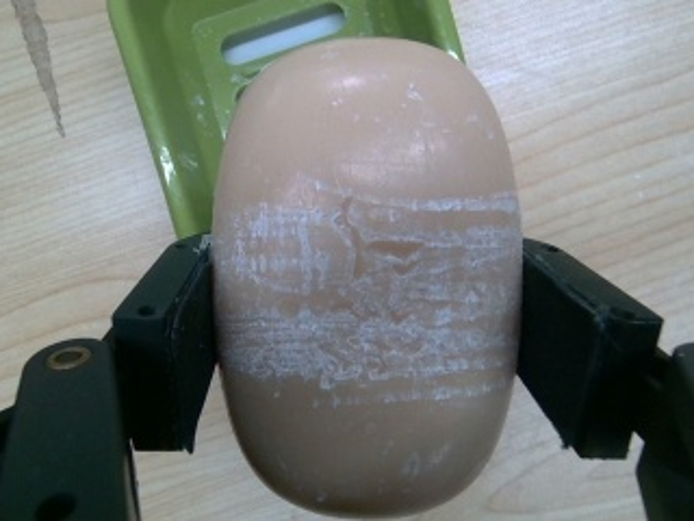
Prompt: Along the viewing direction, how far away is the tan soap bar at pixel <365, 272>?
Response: around 2.8 inches

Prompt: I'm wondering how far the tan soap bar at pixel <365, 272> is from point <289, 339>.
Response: around 0.6 inches

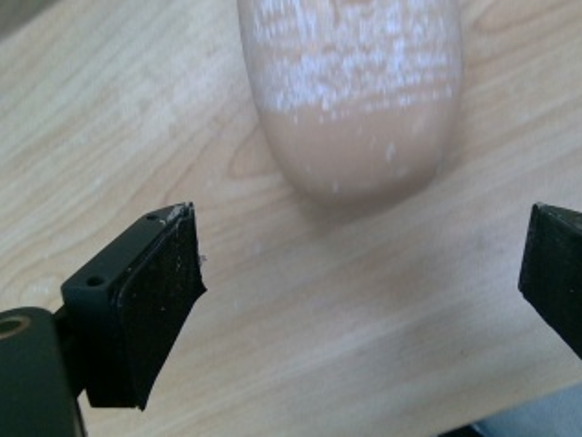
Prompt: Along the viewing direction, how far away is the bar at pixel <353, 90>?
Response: around 3.9 inches

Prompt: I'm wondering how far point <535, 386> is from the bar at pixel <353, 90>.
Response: around 5.0 inches

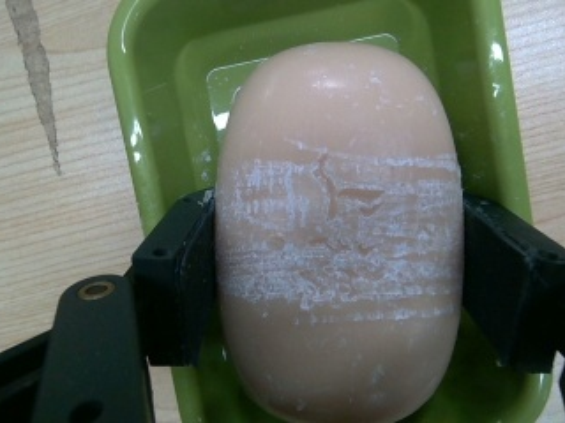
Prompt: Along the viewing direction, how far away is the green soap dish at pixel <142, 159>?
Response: around 3.9 inches

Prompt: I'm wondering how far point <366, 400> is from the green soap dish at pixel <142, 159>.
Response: around 3.0 inches

